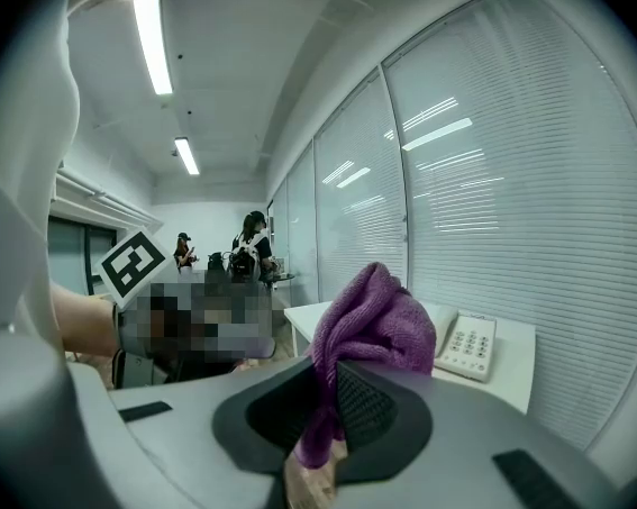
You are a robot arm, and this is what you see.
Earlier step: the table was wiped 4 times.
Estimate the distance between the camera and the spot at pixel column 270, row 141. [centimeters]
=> 324.8cm
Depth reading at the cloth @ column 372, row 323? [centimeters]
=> 9.7cm
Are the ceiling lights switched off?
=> No, the ceiling lights are on.
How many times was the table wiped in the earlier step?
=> The table was wiped 4 times.
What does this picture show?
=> A gripper holds a purple cloth in a white room with a telephone on a table, blinds behind glass panels, and people in the background.
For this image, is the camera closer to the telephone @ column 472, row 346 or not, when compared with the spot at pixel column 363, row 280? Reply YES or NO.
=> NO
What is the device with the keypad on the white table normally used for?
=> Making phone calls
